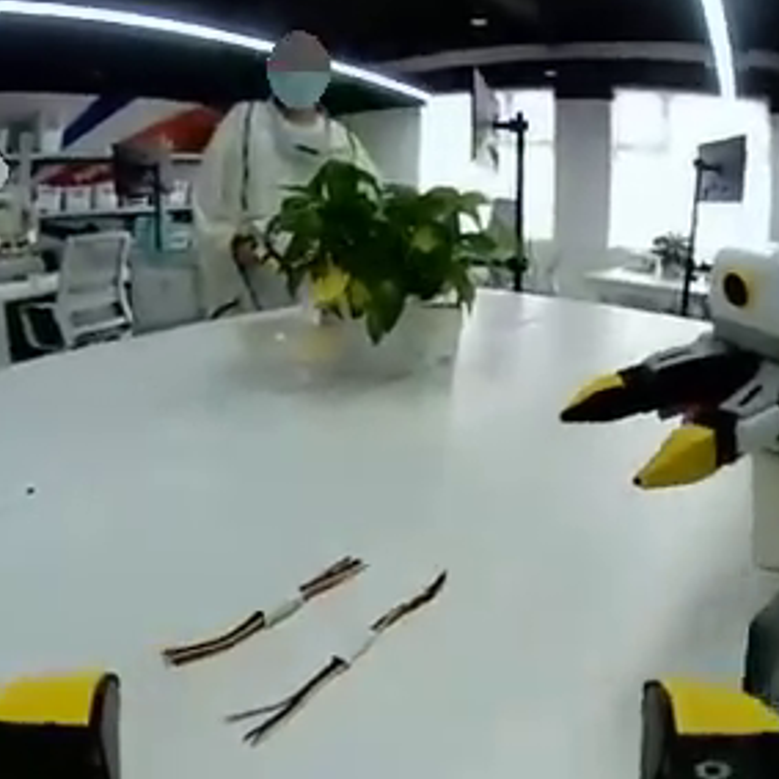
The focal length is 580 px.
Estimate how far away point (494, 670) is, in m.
0.307
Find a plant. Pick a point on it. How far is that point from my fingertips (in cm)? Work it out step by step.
Where the fingertips would meet: pixel (378, 640), depth ≈ 12.4 cm
Plant: pixel (375, 246), depth ≈ 79.7 cm
Forward = object depth - fingertip depth = 79.7 - 12.4 = 67.3 cm
Right of the fingertips ≈ -1.7 cm
Down from the fingertips ≈ -28.8 cm
Straight-line distance = √(forward² + right² + down²) = √(67.3² + (-1.7)² + (-28.8)²) = 73.2 cm
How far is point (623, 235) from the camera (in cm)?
490.7
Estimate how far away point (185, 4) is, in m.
3.377
